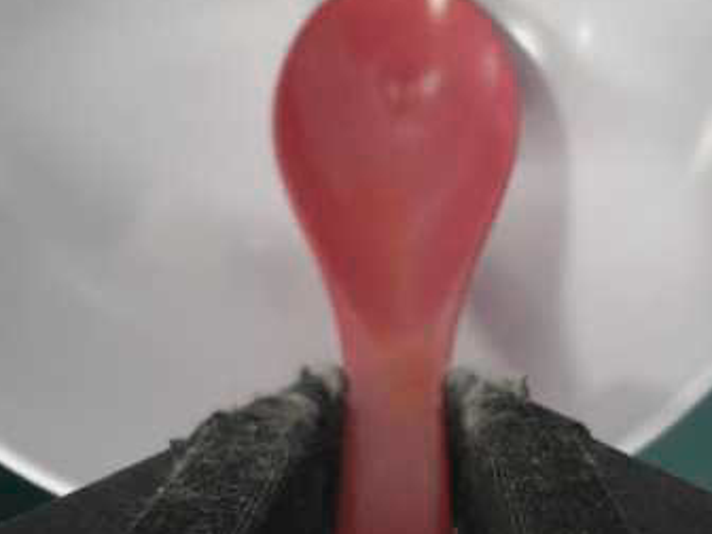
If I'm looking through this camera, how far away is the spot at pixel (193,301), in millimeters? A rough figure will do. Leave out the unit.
229

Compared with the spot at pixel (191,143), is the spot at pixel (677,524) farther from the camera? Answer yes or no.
no

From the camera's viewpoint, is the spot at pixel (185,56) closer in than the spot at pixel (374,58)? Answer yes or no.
no

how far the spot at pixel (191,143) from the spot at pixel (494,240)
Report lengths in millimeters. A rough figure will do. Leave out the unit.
55

